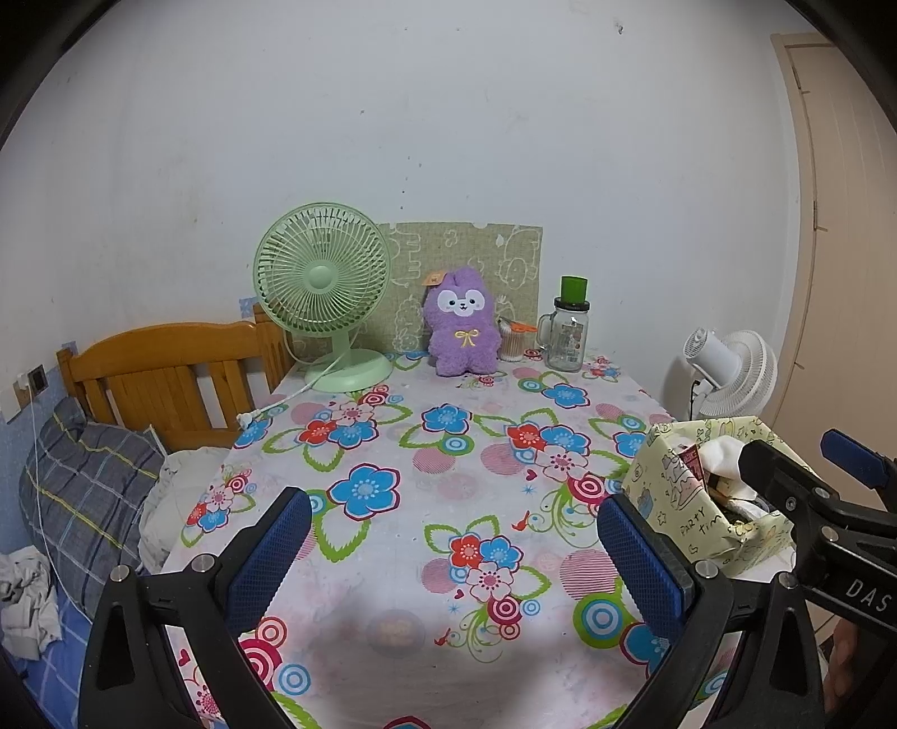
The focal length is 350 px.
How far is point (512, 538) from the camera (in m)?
0.314
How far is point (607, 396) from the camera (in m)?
0.576
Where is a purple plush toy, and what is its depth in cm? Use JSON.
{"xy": [459, 307], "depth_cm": 64.0}
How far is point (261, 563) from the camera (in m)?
0.073
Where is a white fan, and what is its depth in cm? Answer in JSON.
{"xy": [739, 365], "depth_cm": 66.0}
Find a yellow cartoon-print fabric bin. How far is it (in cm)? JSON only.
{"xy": [667, 494], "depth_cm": 26.5}
